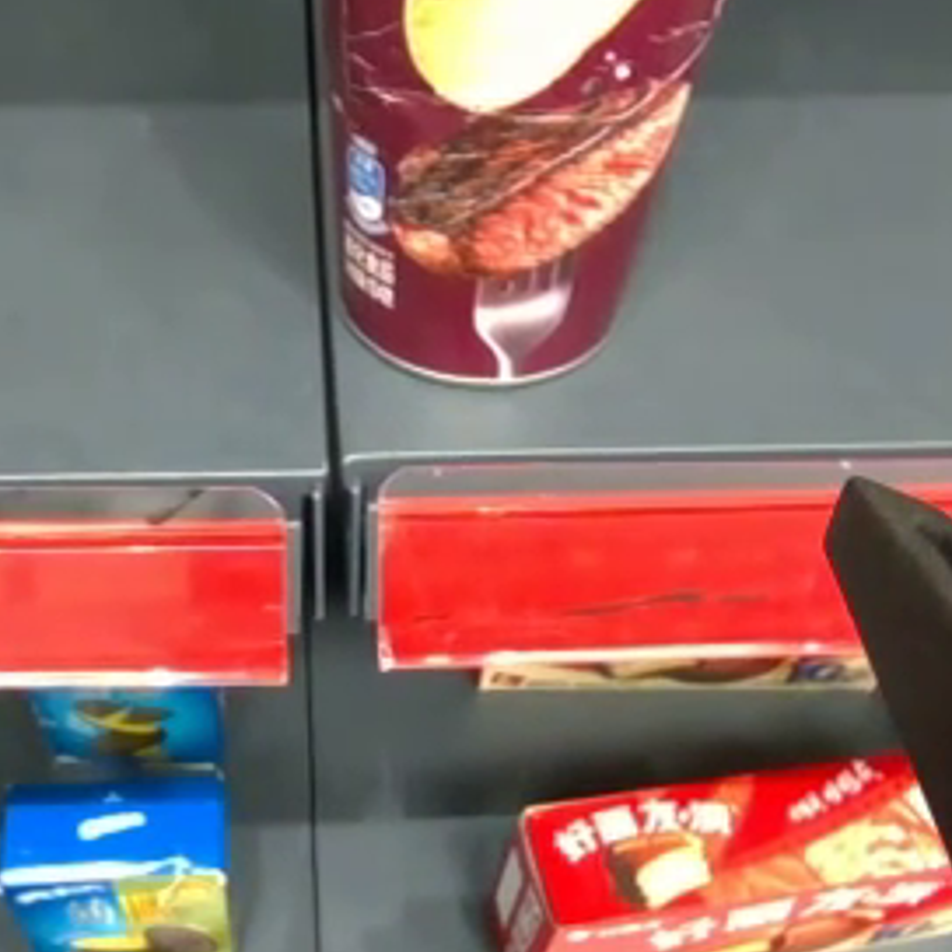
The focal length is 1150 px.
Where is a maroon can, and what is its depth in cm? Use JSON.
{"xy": [519, 22], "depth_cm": 19.7}
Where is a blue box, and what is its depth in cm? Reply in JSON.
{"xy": [117, 845], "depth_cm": 48.9}
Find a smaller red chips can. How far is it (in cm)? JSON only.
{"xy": [691, 880], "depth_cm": 49.6}
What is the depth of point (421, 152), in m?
0.218
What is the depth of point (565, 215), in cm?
22.5
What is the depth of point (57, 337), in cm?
26.9
